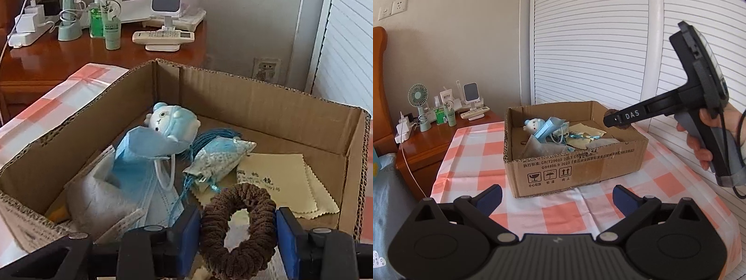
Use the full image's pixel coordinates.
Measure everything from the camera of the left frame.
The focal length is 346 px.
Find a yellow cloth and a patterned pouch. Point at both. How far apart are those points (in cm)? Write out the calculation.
Yellow cloth: pixel (287, 184), depth ~ 32.2 cm
Patterned pouch: pixel (223, 158), depth ~ 30.6 cm
Difference in the image plane ~ 6.5 cm
Depth difference = 32.2 - 30.6 = 1.6 cm
Total distance = sqrt(difference in the image plane**2 + depth difference**2) = sqrt(6.5**2 + 1.6**2) = 6.7 cm
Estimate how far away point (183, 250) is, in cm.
9.8
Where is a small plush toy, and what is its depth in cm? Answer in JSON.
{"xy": [172, 118], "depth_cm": 32.4}
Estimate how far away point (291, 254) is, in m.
0.10
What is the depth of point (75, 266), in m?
0.07
